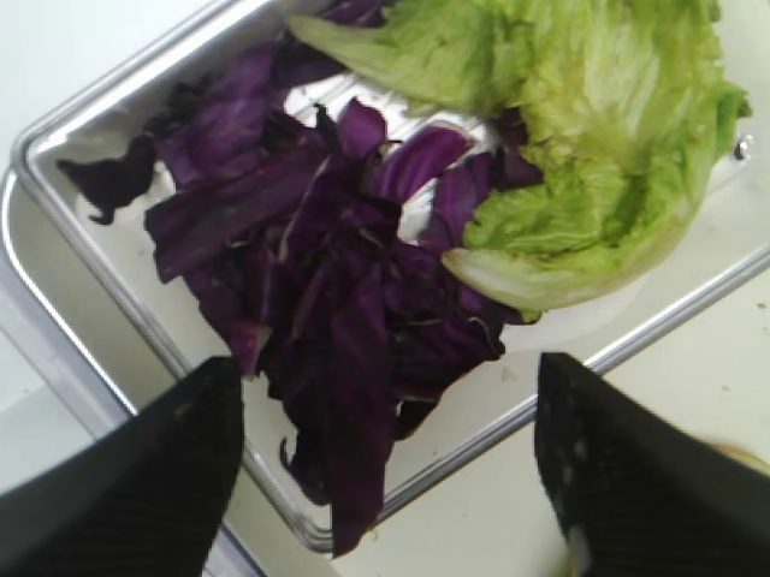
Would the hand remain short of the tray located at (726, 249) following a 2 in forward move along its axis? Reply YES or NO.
YES
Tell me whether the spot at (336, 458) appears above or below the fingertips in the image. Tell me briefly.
In the image, the spot at (336, 458) is below the fingertips.
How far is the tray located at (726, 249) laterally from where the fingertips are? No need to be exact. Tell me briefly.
My estimate is 5 in to the right.
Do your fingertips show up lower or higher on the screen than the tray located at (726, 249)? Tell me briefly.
The fingertips are lower in the image.
